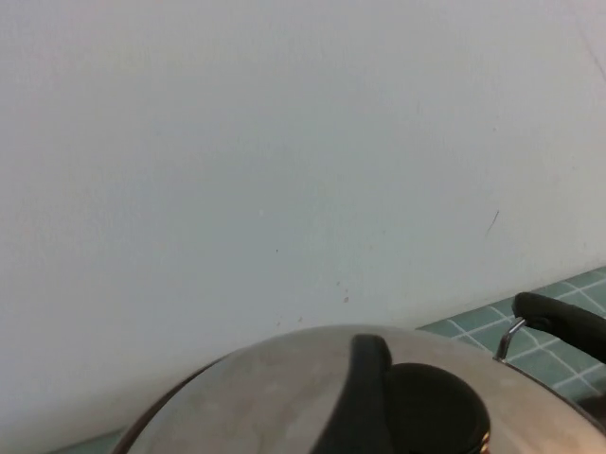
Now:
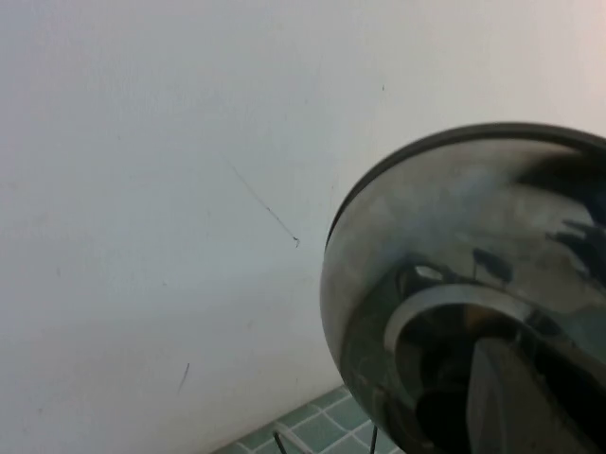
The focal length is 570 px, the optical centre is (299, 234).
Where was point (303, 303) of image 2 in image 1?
out of view
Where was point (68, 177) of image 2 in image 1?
[437, 18]
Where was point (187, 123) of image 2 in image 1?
out of view
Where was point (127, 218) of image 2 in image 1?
[475, 62]
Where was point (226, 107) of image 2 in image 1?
out of view
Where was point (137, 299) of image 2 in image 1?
[471, 143]
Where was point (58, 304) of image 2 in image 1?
[412, 142]
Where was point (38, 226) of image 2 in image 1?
[408, 66]
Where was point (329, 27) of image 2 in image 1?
out of view
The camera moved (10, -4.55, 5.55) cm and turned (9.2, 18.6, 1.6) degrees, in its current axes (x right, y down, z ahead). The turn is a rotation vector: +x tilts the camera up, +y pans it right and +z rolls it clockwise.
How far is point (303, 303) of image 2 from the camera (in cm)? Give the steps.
In image 1: out of view, so can't triangulate
Depth ≈ 53.9 cm
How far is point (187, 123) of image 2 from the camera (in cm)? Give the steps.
In image 1: out of view, so can't triangulate
Depth ≈ 39.8 cm
